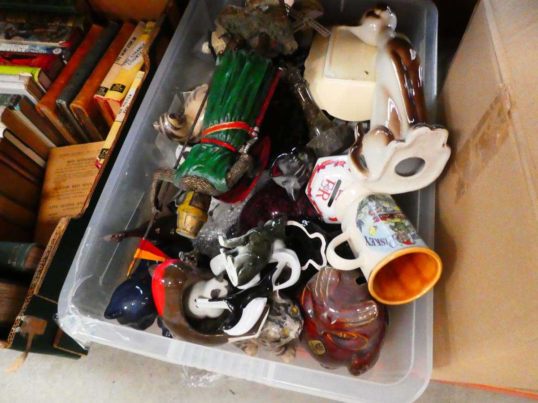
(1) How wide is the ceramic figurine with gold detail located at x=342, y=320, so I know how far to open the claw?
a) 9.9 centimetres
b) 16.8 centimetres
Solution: a) 9.9 centimetres
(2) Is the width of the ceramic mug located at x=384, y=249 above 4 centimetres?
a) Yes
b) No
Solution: a) Yes
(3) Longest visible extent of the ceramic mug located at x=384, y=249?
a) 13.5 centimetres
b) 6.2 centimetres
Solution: a) 13.5 centimetres
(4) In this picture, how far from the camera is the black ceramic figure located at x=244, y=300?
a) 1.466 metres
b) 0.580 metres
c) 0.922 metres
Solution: b) 0.580 metres
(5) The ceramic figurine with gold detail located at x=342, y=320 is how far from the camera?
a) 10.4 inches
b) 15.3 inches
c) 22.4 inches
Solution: c) 22.4 inches
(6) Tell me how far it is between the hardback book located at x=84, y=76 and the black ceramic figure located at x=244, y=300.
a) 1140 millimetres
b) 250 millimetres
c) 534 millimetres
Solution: c) 534 millimetres
